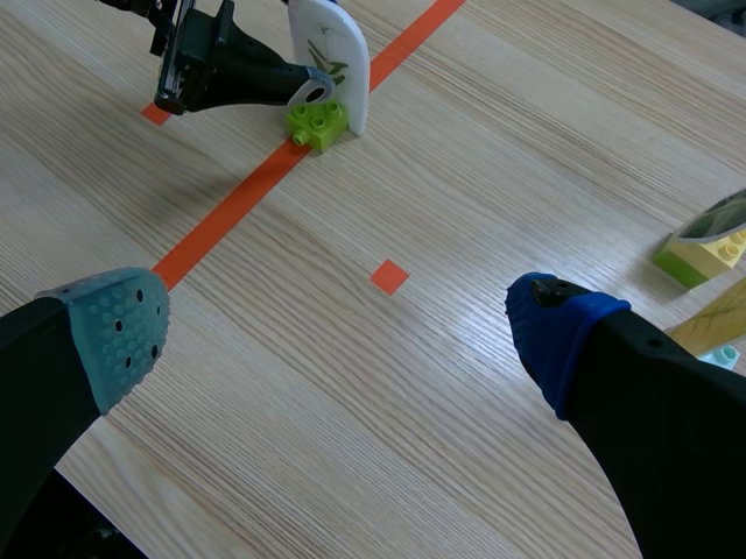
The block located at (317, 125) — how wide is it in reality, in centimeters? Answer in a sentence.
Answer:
A gripper closing on the block located at (317, 125) needs an opening of about 4 centimeters.
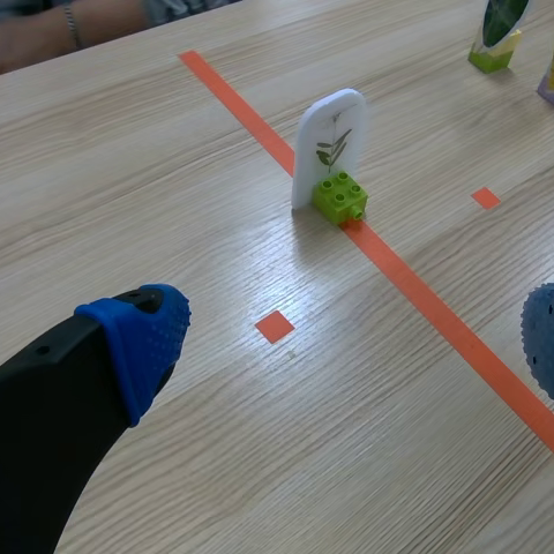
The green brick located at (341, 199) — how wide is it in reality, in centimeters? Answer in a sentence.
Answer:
A gripper closing on the green brick located at (341, 199) needs an opening of about 4 centimeters.
